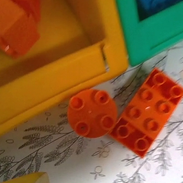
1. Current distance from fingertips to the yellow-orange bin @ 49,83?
The gap from the gripper tips to the yellow-orange bin @ 49,83 is around 7.6 cm.
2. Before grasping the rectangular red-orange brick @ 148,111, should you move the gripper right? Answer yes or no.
Yes
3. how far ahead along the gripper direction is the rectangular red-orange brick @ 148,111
Along the tool axis, the rectangular red-orange brick @ 148,111 sits beyond the tool tip by 7.2 cm.
